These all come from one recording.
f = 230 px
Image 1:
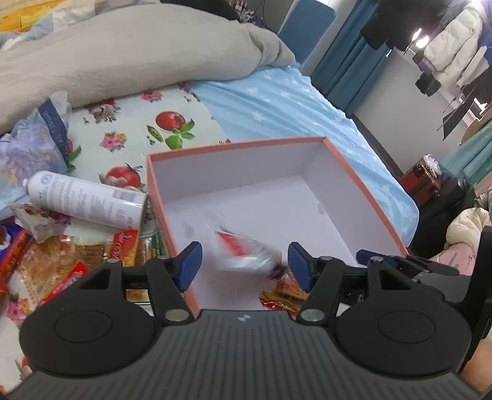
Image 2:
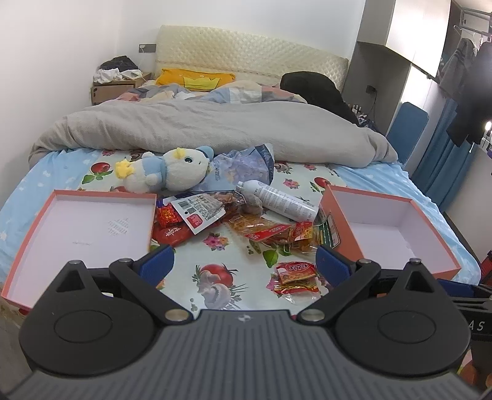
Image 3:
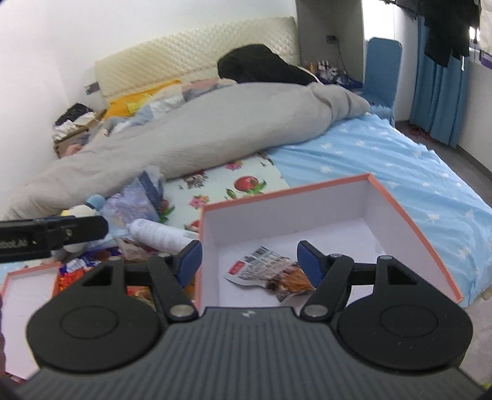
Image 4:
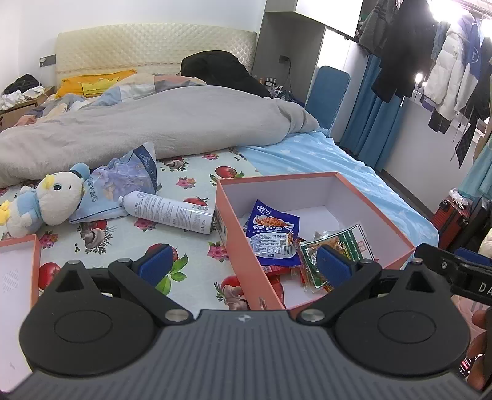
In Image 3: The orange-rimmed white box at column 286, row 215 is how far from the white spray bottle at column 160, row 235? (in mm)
261
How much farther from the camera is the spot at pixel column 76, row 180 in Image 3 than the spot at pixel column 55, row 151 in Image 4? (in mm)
124
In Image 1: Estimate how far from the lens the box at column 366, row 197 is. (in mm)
374
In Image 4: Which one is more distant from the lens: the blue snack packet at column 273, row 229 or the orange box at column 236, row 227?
blue snack packet
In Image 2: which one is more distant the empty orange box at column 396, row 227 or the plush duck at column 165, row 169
empty orange box
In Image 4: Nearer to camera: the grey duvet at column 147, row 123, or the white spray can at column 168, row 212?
white spray can
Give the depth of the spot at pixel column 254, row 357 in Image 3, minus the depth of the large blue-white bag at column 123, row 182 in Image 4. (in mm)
-452
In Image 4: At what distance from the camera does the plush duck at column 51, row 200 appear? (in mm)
354
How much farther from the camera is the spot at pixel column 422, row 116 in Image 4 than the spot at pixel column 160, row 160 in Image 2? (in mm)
1093
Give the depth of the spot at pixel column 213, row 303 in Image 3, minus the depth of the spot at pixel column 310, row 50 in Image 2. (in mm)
-1471
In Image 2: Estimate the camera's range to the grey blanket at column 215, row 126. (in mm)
839
